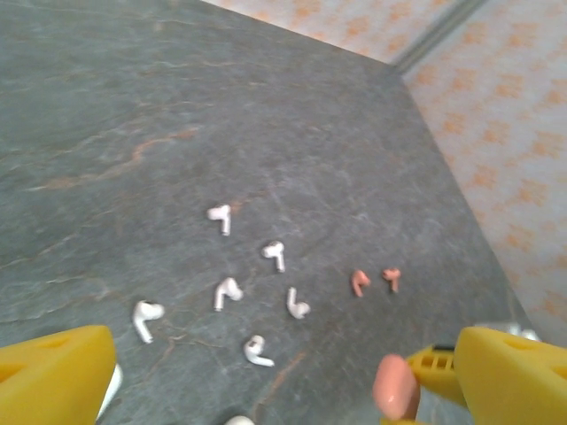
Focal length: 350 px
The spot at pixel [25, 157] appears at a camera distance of 28.6 centimetres.
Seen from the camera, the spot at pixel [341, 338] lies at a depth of 38.7 centimetres.
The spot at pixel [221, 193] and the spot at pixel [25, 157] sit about 17.7 centimetres from each other.
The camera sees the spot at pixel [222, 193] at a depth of 38.3 centimetres.
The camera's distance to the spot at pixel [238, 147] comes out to 42.7 centimetres.
